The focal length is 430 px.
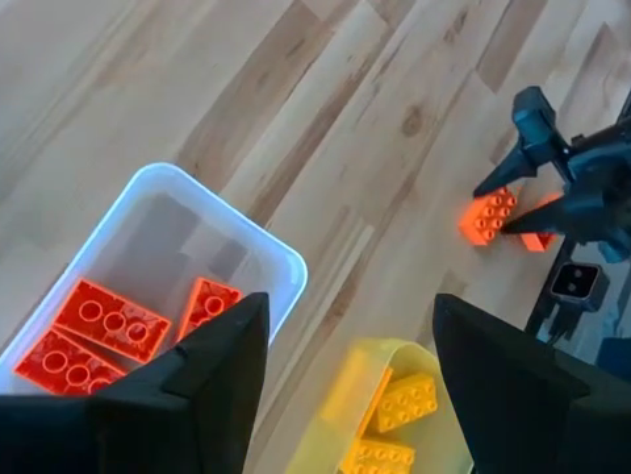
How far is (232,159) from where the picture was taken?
0.341 meters

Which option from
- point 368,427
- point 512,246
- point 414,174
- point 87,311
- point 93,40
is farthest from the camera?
point 512,246

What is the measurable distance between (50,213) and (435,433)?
39.4 centimetres

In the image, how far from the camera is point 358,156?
0.390 meters

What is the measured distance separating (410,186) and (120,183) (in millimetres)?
257

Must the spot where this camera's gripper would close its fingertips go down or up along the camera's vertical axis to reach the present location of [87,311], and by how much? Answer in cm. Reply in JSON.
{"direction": "down", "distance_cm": 2.7}

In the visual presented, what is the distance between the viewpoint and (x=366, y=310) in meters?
0.394

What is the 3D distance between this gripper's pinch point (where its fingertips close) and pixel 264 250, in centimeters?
24.6

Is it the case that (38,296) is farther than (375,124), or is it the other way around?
(375,124)

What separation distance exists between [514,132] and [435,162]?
0.123m

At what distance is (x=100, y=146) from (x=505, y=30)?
0.435 m

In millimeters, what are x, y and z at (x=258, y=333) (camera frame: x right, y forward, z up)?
(-12, 91, -21)

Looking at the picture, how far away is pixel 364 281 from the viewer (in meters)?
0.393

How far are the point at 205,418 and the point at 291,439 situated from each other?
333 millimetres

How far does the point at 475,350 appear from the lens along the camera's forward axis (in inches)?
3.27

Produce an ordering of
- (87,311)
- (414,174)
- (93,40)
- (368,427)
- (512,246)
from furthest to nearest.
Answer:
(512,246), (414,174), (368,427), (93,40), (87,311)

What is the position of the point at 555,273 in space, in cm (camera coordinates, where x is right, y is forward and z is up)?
(28.2, 49.4, -4.2)

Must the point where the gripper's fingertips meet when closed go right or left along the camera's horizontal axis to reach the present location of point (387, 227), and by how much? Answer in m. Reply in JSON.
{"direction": "right", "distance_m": 0.057}

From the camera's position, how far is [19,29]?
28.0 centimetres

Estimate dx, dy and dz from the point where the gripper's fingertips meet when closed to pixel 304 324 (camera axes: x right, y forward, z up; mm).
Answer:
(-21, 257, -55)

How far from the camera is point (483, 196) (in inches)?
17.41

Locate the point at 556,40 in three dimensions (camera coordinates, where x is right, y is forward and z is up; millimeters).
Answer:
(292, 510, 238)

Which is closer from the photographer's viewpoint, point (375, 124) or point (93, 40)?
point (93, 40)

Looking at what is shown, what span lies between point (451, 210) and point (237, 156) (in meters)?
0.227

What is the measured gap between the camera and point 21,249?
281mm

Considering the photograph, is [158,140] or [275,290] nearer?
[158,140]

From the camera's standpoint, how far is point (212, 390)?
0.065 m
